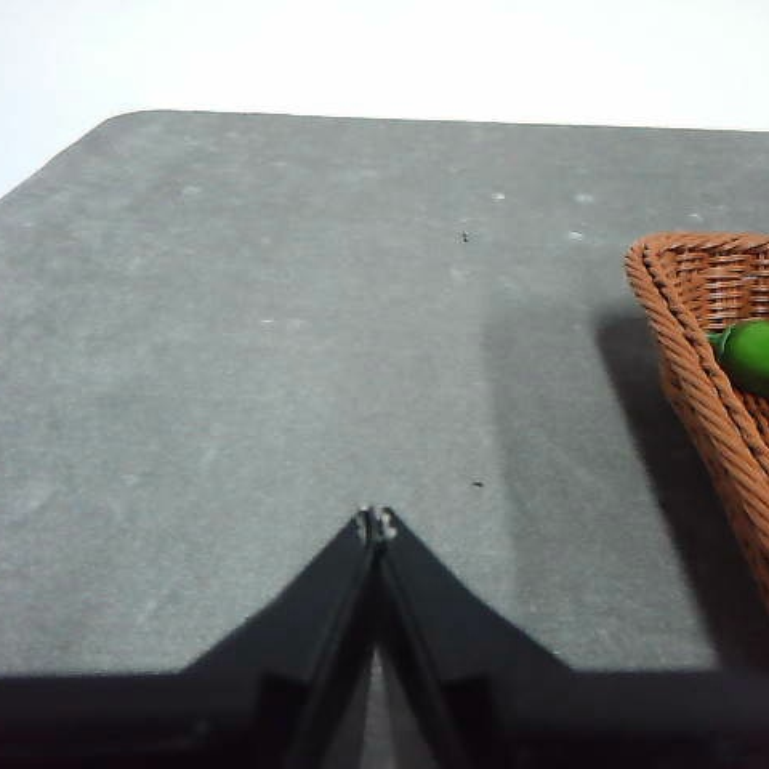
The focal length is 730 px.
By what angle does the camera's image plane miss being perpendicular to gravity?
about 54°
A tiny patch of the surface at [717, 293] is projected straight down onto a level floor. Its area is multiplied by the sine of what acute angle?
about 20°
